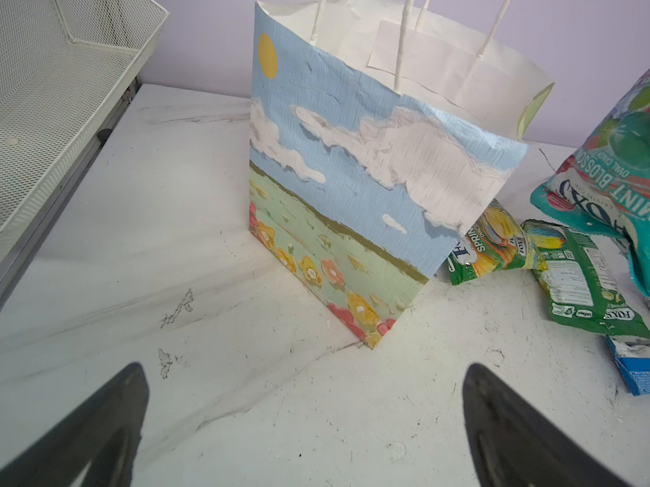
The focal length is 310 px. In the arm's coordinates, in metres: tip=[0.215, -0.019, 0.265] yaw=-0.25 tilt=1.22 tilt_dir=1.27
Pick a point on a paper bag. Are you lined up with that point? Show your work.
Paper bag: at (388, 150)
Going straight down, the gripper lands at: (260, 472)
Offset right in the picture ~ 0.058 m
Offset up in the picture ~ 0.139 m
Picture right, in the arm's axes = (cos(yaw), sin(yaw)) = (cos(-0.25), sin(-0.25)) = (0.969, -0.247)
Picture up, in the arm's axes = (-sin(yaw), cos(yaw)) = (0.247, 0.969)
Move = offset right * picture right + offset up * picture up = 0.058 * (0.969, -0.247) + 0.139 * (0.247, 0.969) = (0.091, 0.120) m
New position = tip + move = (0.215, -0.019) + (0.091, 0.120) = (0.306, 0.101) m
Length of the move = sqrt(0.091**2 + 0.120**2) = 0.151 m
Lined up (within 0.02 m)? 0.151 >= 0.02, so no
